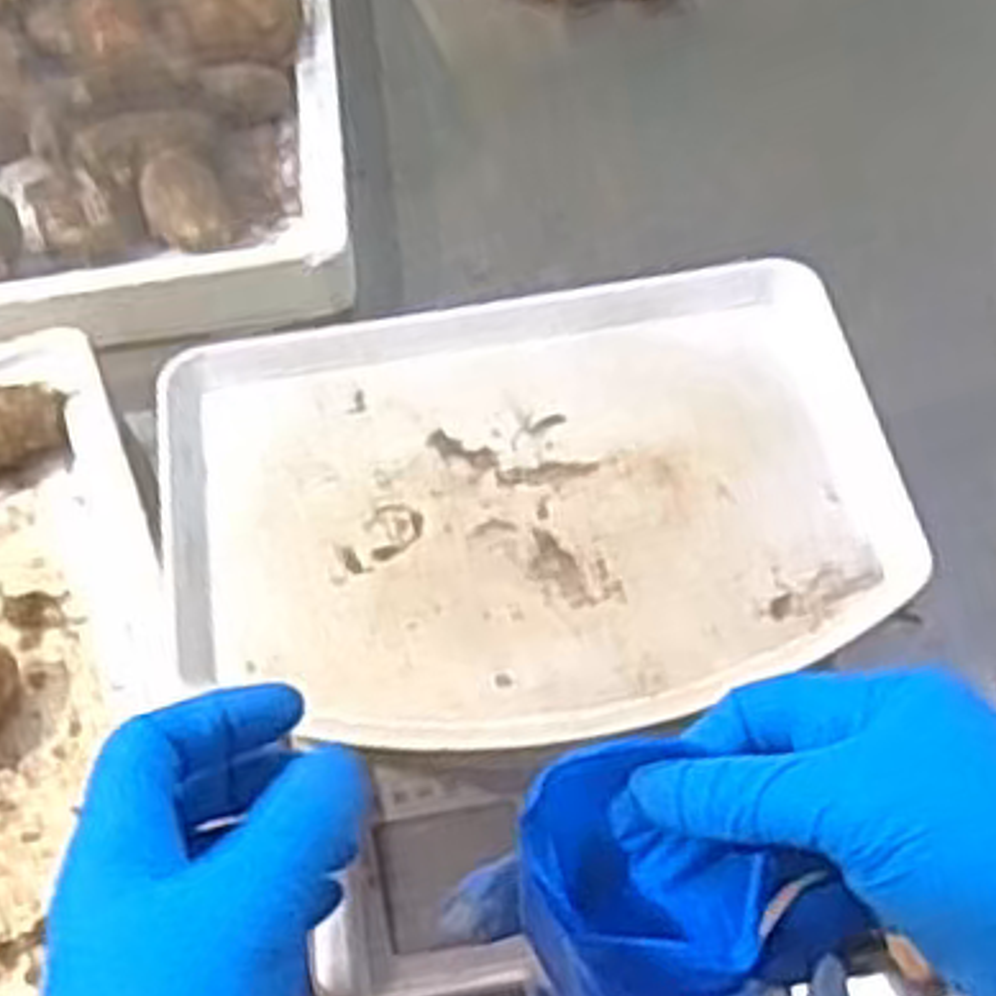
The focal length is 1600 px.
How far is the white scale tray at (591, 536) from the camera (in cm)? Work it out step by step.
Endpoints: (166, 587), (900, 470)
Real size ≈ 30.6 cm
Size in pixels = sqrt((900 - 166)^2 + (587 - 470)^2) = 743 px
Depth = focal length * real size / size in pixels = 1600 * 30.6 / 743 = 65.9 cm
